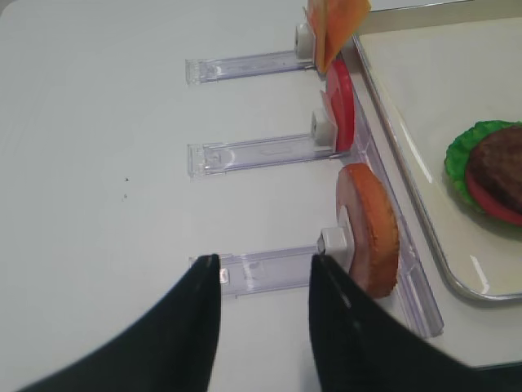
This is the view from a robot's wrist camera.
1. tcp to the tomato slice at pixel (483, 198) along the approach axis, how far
19.2 centimetres
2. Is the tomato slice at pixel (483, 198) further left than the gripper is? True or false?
false
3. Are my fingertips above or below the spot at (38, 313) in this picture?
above
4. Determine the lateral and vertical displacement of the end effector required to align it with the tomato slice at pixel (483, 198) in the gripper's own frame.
right 17.9 centimetres / down 6.4 centimetres
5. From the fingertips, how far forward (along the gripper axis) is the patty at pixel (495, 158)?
21.0 centimetres
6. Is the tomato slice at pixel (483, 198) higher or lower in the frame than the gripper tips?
higher
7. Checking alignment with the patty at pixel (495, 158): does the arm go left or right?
right
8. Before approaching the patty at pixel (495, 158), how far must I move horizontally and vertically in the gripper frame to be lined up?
right 19.3 centimetres / down 3.6 centimetres
